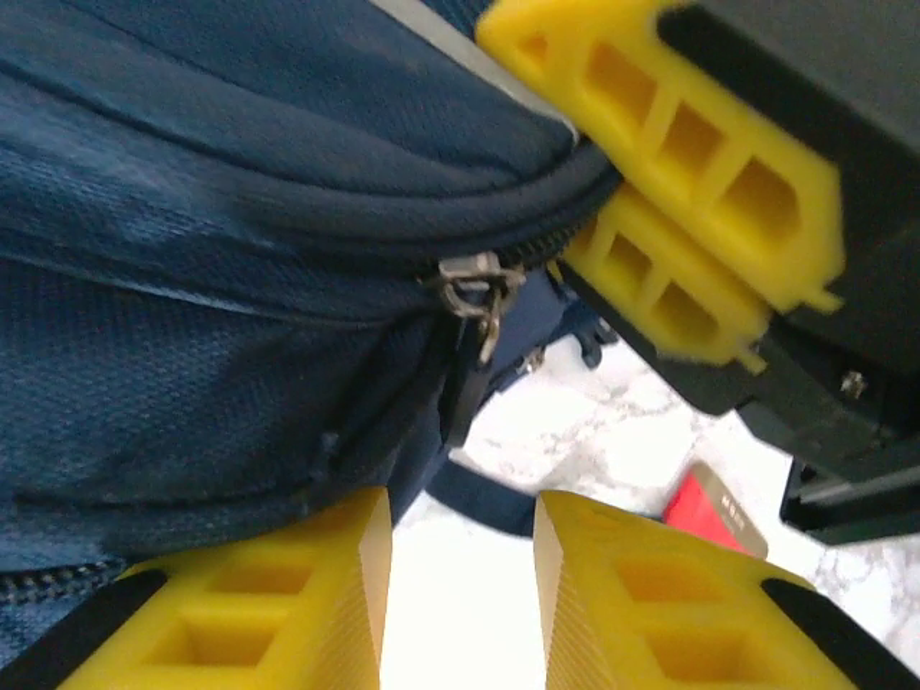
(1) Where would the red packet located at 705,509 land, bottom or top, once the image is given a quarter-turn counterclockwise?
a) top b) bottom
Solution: a
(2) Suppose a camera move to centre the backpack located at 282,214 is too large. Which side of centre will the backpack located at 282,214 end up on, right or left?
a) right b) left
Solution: a
